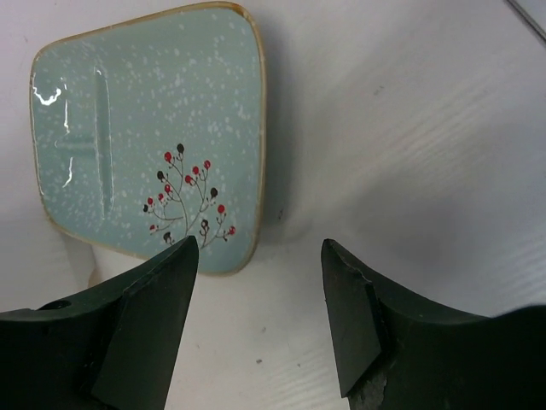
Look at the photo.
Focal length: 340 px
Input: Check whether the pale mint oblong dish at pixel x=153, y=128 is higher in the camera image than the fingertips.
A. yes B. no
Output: A
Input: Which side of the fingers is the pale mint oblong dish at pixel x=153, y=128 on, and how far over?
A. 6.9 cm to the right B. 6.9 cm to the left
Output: B
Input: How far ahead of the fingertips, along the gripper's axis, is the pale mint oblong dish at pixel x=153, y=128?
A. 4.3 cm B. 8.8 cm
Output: B
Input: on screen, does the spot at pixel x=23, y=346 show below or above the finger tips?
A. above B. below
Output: B
